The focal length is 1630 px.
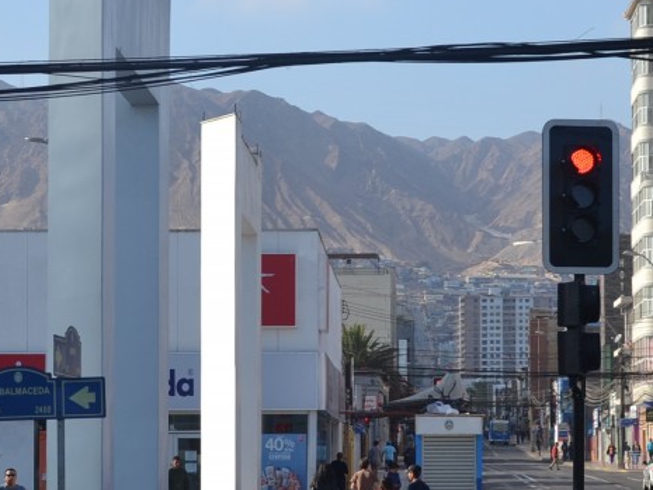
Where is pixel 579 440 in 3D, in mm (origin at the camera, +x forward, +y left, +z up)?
(13477, -2108, -1627)

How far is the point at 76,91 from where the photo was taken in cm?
1639

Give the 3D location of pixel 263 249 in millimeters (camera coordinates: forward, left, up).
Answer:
(44600, 1724, -120)

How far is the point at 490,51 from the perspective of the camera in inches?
546

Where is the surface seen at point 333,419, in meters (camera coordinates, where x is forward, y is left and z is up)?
(53.05, -0.23, -5.69)

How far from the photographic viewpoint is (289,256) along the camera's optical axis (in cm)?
4423

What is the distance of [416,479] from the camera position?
91.0ft

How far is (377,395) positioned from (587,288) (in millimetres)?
65174

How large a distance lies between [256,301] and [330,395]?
761 inches

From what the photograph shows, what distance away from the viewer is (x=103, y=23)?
17223 millimetres

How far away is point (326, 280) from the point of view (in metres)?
48.1

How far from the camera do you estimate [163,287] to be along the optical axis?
63.2 ft

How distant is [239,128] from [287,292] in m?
17.1

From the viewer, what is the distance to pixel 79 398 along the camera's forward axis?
1317 centimetres

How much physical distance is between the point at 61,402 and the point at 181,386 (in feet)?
98.0

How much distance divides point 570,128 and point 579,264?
1171 mm

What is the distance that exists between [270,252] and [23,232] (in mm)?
6620

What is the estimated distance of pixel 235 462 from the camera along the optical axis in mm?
26823
